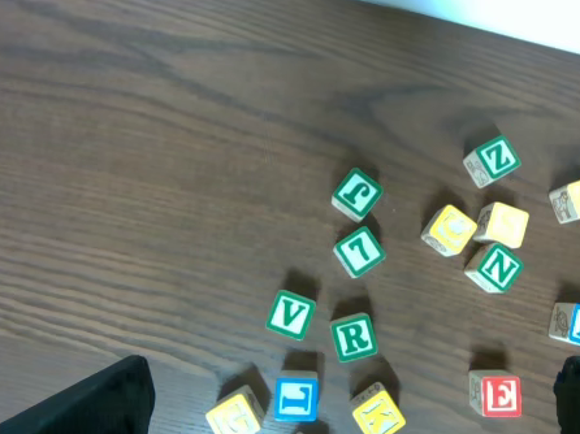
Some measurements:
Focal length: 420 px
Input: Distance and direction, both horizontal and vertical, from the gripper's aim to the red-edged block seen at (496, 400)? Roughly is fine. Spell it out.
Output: Eleven centimetres right / eighteen centimetres down.
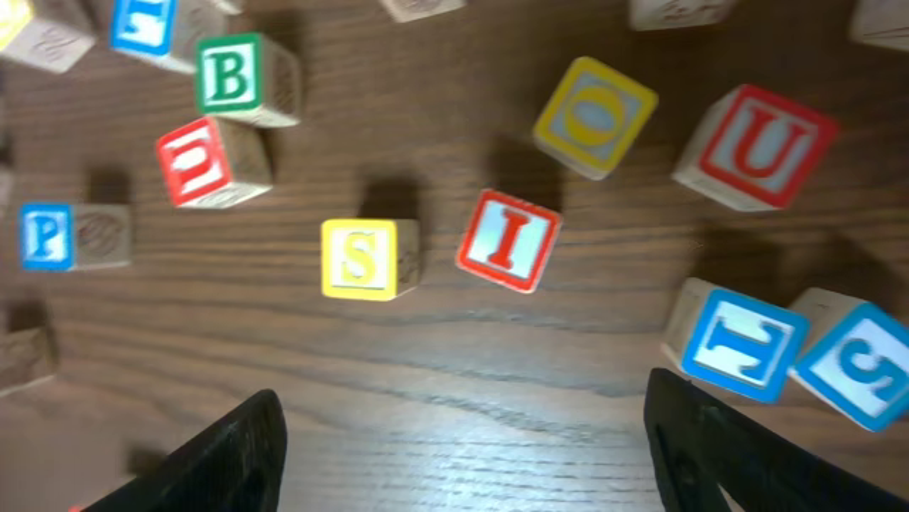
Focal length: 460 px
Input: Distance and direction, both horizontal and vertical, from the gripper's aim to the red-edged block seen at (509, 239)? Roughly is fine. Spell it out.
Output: Two centimetres right / one centimetre up.
